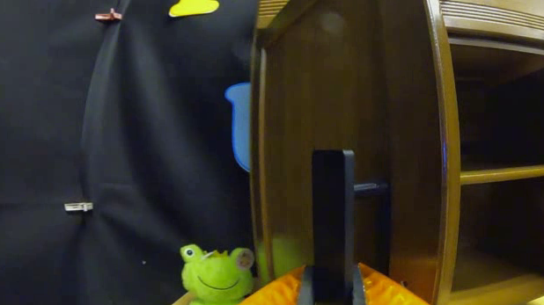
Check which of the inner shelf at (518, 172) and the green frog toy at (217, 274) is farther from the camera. the green frog toy
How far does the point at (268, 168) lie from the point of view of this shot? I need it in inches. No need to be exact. around 14 inches
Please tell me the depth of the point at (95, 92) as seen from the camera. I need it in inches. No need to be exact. around 31 inches
